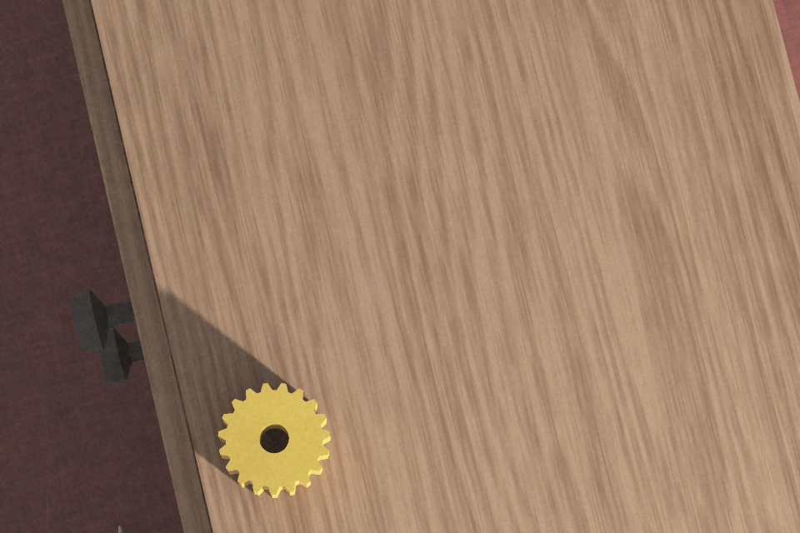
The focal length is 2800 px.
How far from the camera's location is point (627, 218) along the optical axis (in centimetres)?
117.5

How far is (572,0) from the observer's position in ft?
3.90

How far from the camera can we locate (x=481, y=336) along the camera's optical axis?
1.17 m

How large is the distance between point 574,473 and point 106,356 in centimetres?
29.6

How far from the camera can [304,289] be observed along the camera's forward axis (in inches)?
45.96

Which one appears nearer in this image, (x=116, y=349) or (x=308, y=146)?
(x=308, y=146)

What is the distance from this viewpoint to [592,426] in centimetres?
116.2

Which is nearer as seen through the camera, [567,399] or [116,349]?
[567,399]

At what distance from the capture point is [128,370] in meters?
1.37

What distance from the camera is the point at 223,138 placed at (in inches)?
46.29

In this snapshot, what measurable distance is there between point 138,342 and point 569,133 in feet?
0.95

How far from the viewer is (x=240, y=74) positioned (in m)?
1.18

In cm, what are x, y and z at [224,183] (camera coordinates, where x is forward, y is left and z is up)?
(117.3, 7.3, 3.5)

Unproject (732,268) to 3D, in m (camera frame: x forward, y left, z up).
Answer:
(1.173, -0.139, -0.001)

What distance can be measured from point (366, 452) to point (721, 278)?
6.51 inches

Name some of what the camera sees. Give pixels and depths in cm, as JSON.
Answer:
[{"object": "gear", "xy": [264, 419], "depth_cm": 113.8}]

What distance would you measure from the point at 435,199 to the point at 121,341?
251 millimetres

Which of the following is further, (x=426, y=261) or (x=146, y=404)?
(x=146, y=404)
